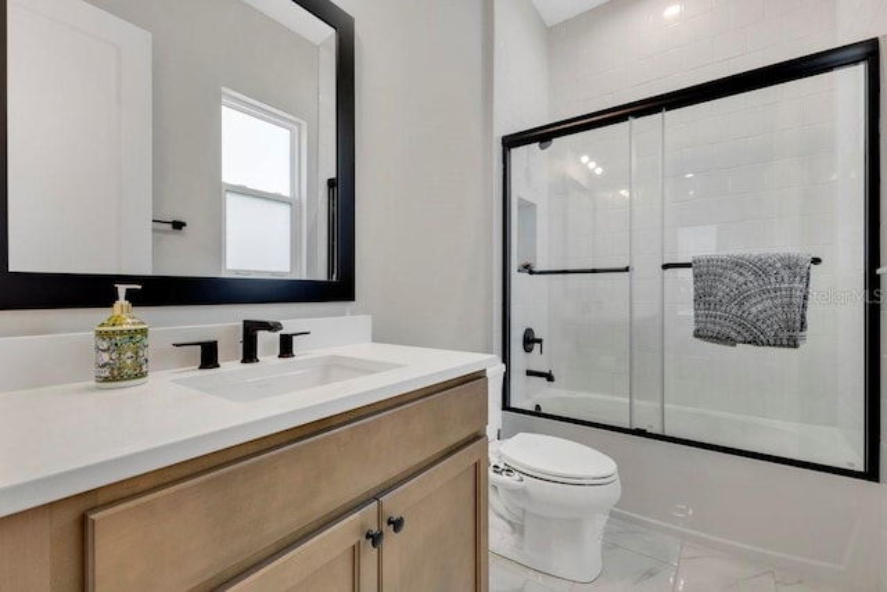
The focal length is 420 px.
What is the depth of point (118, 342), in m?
0.753
